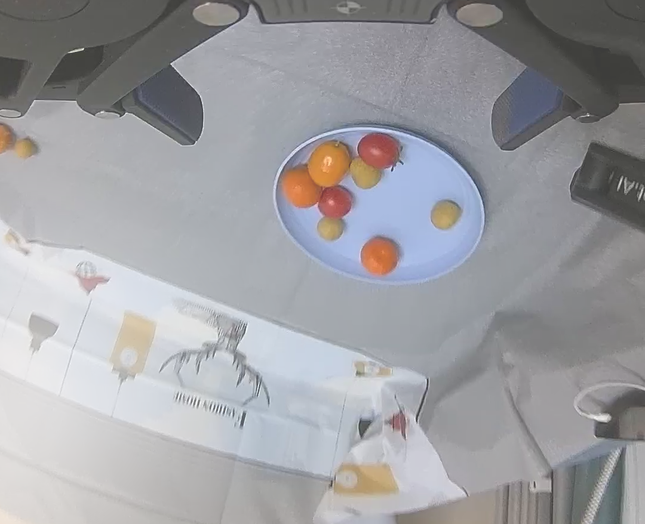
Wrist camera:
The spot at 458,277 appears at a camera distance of 48.0 cm.
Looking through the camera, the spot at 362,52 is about 30.1 cm away.
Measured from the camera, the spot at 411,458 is 61.4 cm away.
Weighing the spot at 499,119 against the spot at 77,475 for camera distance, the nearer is the spot at 499,119.
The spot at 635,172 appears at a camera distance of 11.4 cm.
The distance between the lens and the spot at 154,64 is 7.0 cm.
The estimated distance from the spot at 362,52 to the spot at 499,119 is 21.6 cm.
